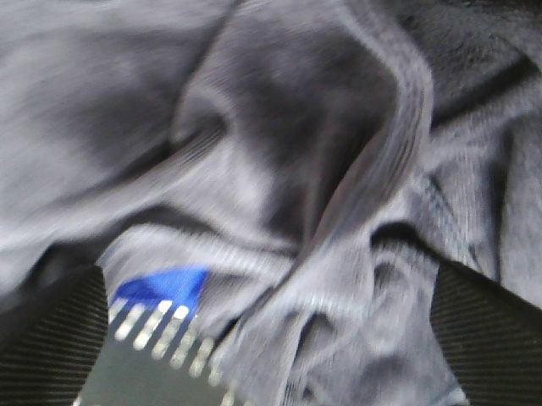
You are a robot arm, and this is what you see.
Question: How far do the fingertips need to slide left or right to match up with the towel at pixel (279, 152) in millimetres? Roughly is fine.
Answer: 5 mm to the right

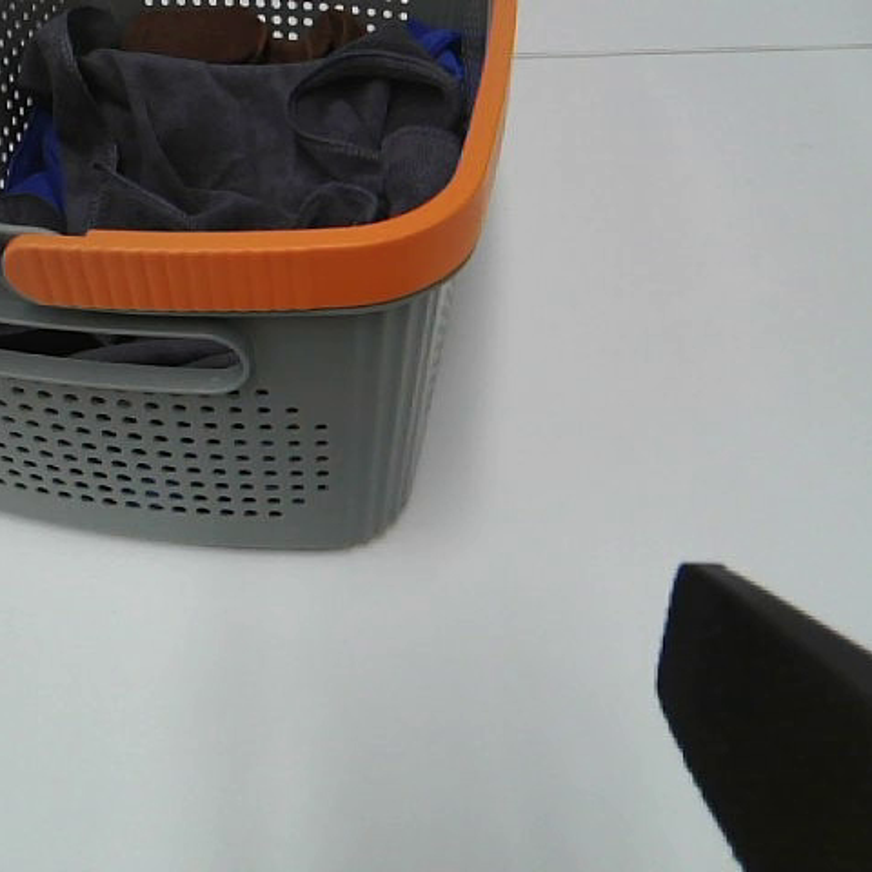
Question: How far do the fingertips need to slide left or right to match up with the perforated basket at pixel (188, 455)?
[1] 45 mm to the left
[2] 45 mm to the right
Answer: [1] 45 mm to the left

